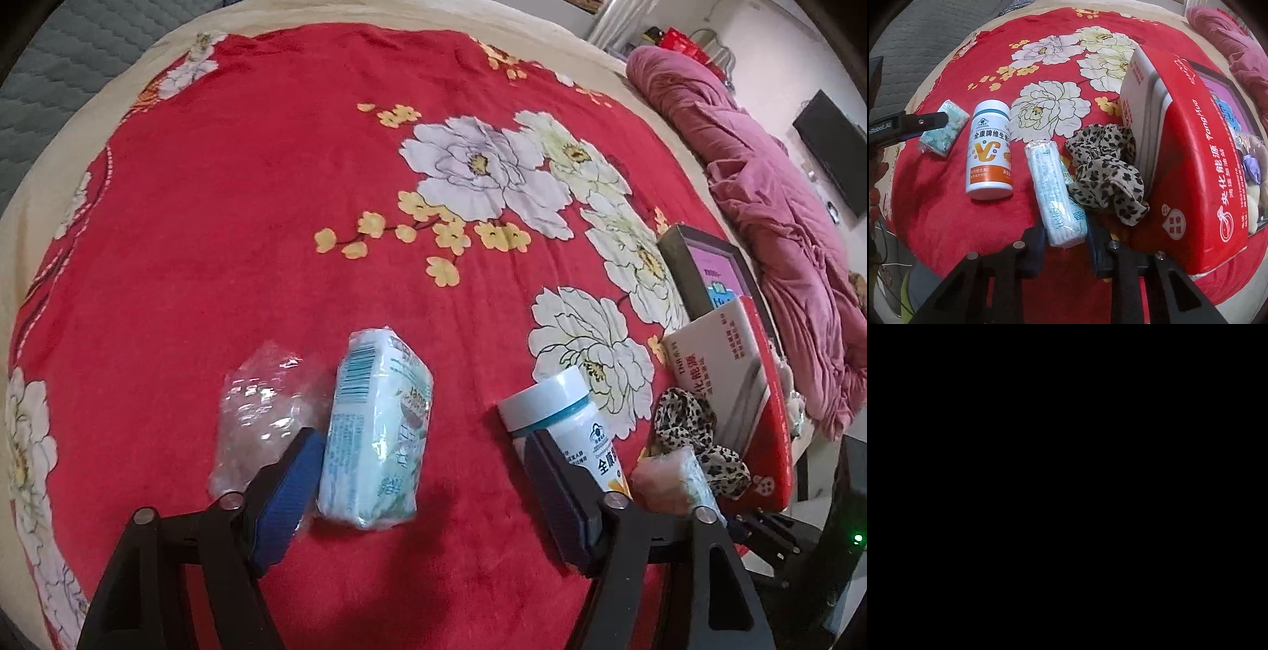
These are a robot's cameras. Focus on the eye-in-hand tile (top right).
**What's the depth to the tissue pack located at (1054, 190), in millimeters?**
Somewhere near 94 millimeters.

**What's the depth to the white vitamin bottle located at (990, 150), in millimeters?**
Somewhere near 131 millimeters.

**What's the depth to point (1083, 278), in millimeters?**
Somewhere near 103 millimeters.

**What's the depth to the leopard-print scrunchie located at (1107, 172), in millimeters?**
Somewhere near 93 millimeters.

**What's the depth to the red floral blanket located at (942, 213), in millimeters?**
Somewhere near 139 millimeters.

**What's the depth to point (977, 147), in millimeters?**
Somewhere near 129 millimeters.

